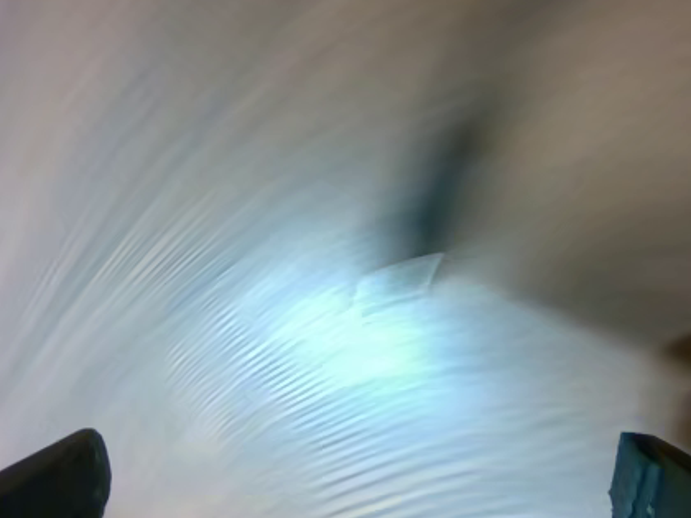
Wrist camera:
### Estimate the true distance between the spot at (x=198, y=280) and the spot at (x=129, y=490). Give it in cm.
~12.7 centimetres

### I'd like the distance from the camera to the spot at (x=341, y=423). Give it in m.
~0.154 metres

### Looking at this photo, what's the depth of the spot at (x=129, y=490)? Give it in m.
~0.250 metres

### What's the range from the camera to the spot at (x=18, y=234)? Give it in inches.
~11.4 inches

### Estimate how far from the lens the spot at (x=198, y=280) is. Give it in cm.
~18.9 centimetres

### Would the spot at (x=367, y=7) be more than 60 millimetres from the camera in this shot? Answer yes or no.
yes

